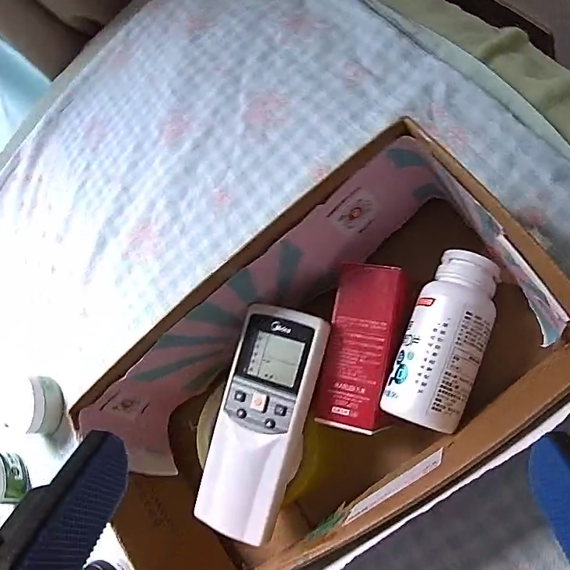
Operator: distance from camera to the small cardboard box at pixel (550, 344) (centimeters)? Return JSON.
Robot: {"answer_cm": 26.6}
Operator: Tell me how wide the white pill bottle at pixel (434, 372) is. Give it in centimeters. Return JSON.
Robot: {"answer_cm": 4.9}
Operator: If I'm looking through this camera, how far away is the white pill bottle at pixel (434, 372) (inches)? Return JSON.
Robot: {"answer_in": 10.6}
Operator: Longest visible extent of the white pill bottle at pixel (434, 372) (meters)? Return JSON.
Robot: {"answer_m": 0.108}
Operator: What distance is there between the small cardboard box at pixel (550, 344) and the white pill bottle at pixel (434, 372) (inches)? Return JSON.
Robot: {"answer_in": 3.0}
